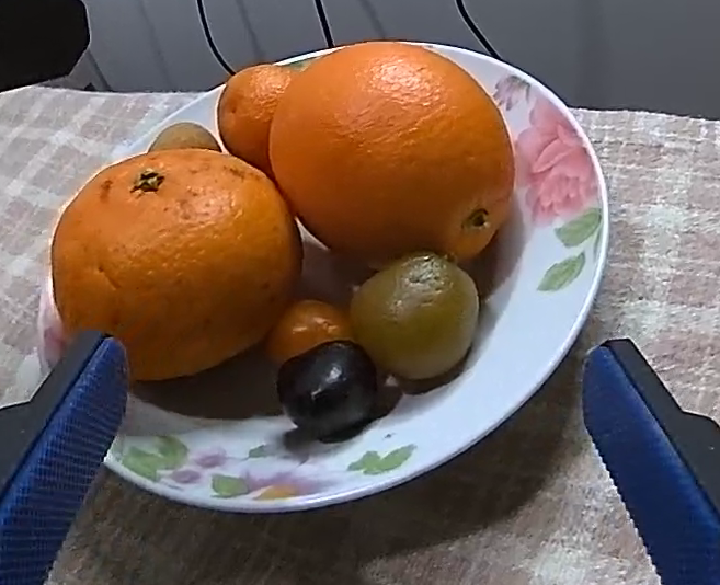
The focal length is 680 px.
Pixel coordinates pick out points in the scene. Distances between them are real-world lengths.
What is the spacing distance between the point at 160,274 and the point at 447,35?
0.353 metres

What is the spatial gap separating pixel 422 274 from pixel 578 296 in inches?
1.51

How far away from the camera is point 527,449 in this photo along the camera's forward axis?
17.0cm

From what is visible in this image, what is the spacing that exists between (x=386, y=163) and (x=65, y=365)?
0.095m

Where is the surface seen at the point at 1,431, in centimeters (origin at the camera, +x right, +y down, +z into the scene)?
(-5.1, 2.2, 8.6)

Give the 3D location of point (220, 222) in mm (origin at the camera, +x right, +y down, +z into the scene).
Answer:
(-35, -17, 165)

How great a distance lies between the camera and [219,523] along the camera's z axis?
0.180 metres

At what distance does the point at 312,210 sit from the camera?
18.1 centimetres

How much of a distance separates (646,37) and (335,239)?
309 millimetres

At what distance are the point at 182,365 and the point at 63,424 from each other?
8.1 cm

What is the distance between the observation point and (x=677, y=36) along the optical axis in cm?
36.8

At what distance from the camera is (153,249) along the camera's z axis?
0.520 ft

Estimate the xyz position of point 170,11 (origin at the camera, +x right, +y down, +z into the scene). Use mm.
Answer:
(-166, -239, 530)

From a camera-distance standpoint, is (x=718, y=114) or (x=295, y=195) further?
(x=718, y=114)

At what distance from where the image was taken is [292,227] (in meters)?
0.183

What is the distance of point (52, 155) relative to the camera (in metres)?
0.321

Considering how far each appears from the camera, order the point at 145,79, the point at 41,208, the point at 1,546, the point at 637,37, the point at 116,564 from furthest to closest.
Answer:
the point at 145,79 > the point at 637,37 > the point at 41,208 > the point at 116,564 > the point at 1,546

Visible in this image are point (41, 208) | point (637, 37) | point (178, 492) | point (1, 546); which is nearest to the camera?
point (1, 546)

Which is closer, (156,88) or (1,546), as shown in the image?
(1,546)

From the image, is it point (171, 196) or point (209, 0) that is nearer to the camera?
point (171, 196)

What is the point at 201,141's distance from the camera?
0.221 metres

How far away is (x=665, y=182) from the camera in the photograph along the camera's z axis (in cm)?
21.0

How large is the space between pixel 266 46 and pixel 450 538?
0.457 m
